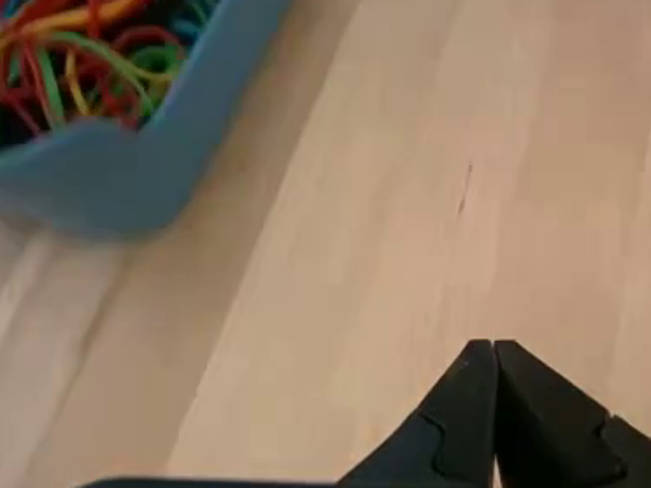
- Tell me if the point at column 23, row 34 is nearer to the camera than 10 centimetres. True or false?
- False.
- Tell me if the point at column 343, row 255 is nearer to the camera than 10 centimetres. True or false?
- False.
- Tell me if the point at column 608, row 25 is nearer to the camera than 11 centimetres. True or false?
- False.
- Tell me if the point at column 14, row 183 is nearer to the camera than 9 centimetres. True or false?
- False.
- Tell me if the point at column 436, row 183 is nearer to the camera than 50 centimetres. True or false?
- True.
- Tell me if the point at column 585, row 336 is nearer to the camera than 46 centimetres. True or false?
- True.
